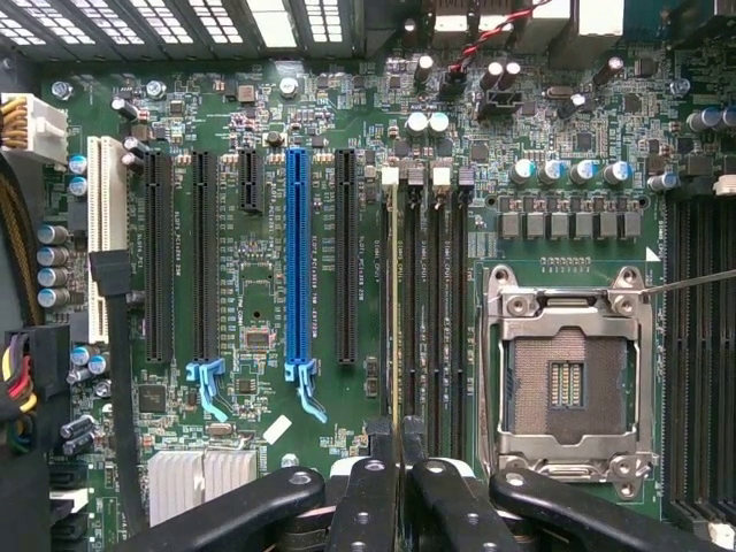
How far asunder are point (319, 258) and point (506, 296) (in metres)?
0.082

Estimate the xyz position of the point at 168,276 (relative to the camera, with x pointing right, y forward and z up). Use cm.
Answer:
(-8.6, 19.6, 0.2)

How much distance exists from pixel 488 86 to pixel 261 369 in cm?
15.7

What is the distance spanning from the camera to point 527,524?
0.097m

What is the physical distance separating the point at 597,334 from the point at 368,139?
0.424 feet

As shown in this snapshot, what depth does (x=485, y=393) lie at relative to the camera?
196 mm

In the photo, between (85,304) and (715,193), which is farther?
(85,304)

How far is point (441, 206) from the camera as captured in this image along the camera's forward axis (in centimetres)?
19.3

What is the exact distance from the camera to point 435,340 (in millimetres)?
196

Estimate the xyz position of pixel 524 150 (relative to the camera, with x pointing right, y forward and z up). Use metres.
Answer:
(0.069, 0.197, 0.057)

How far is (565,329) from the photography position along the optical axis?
0.194 m

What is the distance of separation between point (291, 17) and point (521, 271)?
137 mm

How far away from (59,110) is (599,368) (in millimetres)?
258

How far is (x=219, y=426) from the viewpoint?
0.656 feet

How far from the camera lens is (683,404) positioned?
196 mm

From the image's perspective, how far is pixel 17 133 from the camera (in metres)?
0.173

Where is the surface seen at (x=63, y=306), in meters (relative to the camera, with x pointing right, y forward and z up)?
(-0.134, 0.199, -0.011)

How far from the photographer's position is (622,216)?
19.2 centimetres

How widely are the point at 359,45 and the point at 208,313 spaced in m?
0.130
